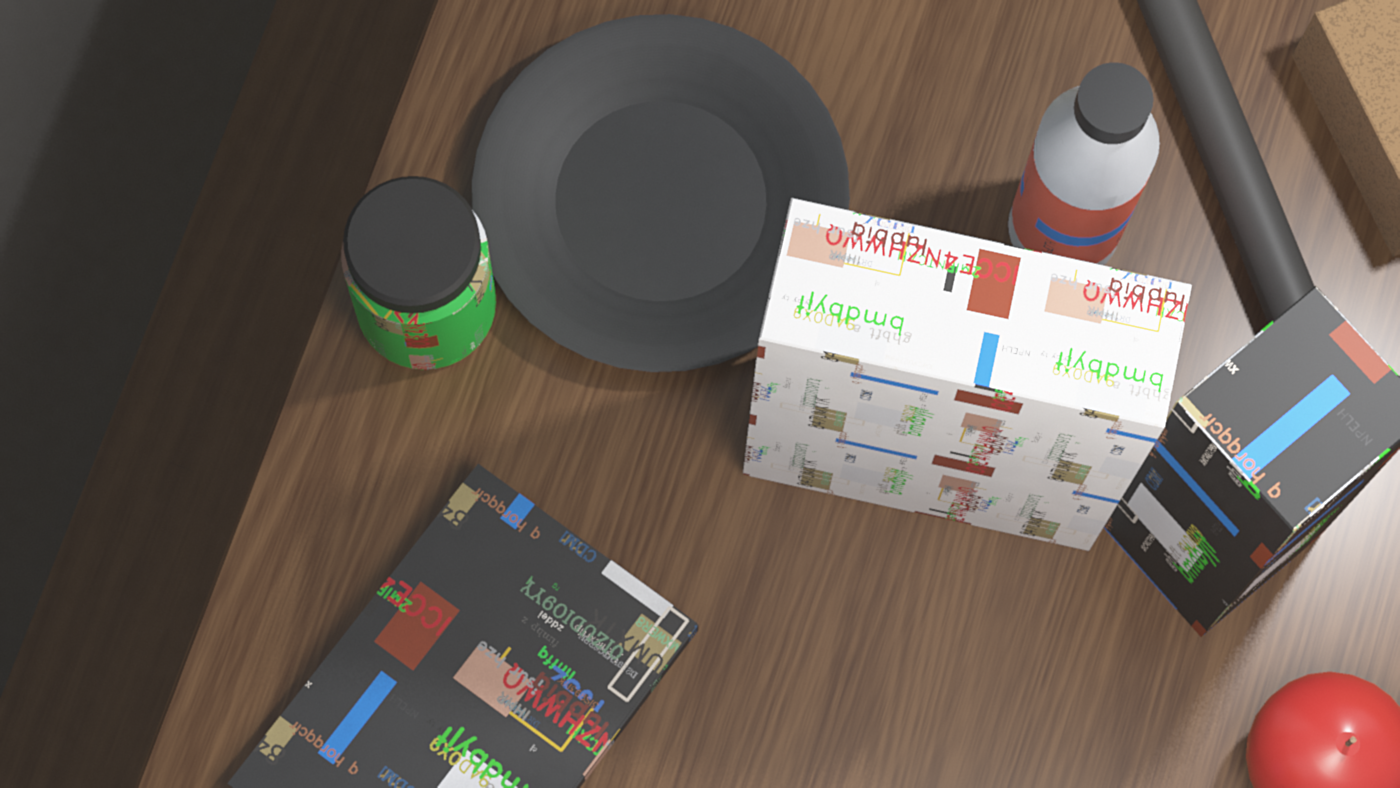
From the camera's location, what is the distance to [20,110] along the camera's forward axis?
5.367ft

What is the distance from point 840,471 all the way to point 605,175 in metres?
0.180

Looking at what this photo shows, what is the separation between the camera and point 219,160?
6.778 feet

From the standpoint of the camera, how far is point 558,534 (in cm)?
135.3

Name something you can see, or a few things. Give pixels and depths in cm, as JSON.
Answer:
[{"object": "bottle", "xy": [1087, 167], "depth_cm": 128.1}]

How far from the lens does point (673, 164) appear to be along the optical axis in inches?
55.47

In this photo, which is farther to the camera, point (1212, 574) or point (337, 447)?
point (337, 447)

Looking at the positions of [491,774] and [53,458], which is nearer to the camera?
[491,774]

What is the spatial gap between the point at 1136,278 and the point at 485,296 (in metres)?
0.300

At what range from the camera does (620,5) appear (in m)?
1.433

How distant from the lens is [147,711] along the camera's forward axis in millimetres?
1969

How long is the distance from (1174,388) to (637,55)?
0.919 feet

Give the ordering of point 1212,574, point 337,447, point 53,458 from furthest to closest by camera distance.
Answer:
point 53,458
point 337,447
point 1212,574

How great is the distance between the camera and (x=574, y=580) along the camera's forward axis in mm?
1347

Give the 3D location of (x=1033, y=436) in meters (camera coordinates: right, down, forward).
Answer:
(0.128, 0.016, 1.218)

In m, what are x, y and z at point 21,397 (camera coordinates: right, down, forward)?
(-0.387, 0.002, 1.805)

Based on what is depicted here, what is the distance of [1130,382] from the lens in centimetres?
117.2

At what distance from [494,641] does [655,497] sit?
0.096m
